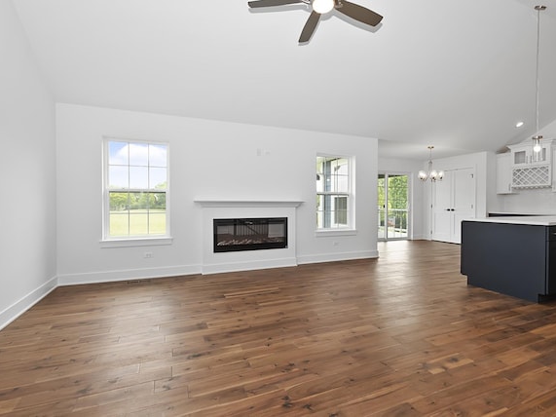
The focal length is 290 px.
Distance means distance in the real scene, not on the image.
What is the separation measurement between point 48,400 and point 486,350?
300cm

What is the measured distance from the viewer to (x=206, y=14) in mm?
3286

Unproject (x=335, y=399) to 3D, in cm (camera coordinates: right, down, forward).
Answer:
(33, 111, 169)

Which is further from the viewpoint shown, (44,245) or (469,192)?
(469,192)

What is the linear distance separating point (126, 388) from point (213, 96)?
383 cm

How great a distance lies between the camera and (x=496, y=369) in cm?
200

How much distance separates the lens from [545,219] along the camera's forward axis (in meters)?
3.68

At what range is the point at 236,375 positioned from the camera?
6.38ft

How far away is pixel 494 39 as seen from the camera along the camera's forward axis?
4.28 meters

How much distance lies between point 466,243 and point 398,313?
6.20 feet

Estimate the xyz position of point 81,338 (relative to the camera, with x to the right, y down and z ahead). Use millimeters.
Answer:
(-1669, 1103, 2488)

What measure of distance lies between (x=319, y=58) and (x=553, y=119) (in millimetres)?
6646

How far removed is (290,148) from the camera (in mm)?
5445

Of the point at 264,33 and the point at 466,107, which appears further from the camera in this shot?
the point at 466,107

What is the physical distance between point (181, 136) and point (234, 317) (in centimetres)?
305

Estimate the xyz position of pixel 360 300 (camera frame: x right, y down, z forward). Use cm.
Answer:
(98, 109, 346)

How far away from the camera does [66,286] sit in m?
4.02

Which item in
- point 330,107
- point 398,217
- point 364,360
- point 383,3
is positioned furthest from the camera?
point 398,217

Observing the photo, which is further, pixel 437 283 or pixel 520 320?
pixel 437 283

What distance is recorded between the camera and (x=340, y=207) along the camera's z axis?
6138 millimetres

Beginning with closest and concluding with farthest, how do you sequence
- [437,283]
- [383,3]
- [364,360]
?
[364,360], [383,3], [437,283]

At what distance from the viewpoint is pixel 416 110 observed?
550 cm

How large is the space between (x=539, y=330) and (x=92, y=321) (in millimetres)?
4187
